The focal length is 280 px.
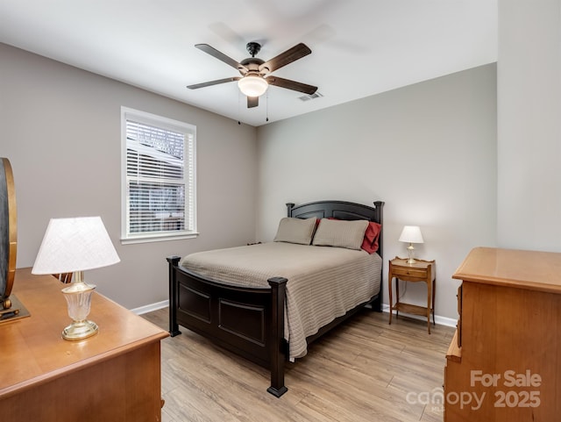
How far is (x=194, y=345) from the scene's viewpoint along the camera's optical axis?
264 centimetres

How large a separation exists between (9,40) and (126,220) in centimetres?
192

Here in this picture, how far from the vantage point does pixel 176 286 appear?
2.80 m

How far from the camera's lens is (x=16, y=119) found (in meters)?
2.56

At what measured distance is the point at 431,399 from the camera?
6.23 feet

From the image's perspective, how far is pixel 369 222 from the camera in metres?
3.52

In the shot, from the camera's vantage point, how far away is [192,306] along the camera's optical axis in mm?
2633

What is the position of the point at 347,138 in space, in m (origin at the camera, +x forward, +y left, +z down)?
(3.92, -0.94, -1.02)

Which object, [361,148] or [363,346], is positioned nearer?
[363,346]

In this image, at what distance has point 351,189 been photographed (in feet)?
12.8

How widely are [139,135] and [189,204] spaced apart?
1.11 meters

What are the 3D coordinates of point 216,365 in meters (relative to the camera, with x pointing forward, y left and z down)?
(2.31, 0.53, 1.28)

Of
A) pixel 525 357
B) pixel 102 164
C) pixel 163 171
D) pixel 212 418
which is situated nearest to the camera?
pixel 525 357

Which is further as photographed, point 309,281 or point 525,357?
point 309,281

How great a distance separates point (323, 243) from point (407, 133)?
170 cm

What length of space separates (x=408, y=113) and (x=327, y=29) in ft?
5.37

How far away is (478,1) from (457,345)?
7.57 feet

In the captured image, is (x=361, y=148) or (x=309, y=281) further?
(x=361, y=148)

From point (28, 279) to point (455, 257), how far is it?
3.76 metres

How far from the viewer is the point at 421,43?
8.19ft

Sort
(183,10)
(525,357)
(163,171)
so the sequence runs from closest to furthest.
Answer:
1. (525,357)
2. (183,10)
3. (163,171)

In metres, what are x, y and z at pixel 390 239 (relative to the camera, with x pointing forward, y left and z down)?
(3.53, -1.39, 0.37)

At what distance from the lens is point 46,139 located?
2736mm
